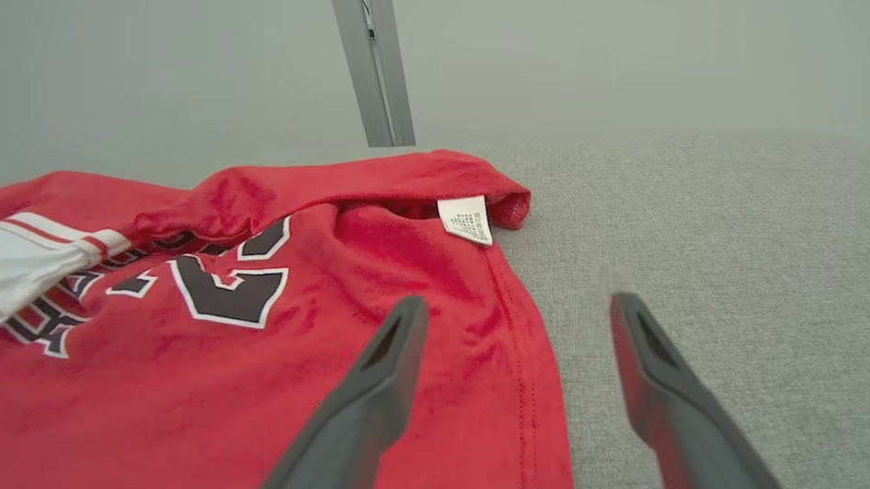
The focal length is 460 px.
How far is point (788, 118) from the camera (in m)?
0.694
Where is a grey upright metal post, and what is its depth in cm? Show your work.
Position in the image: (367, 41)
Endpoints: (344, 46), (397, 38)
Apparent span = sqrt((397 - 344)^2 + (46 - 38)^2) = 54 px
Physical span ≈ 7.6 cm
Distance from the camera = focal length * physical span / apparent span = 460 * 7.6 / 54 = 64.7 cm
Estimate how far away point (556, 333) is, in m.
0.213
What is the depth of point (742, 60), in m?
0.644
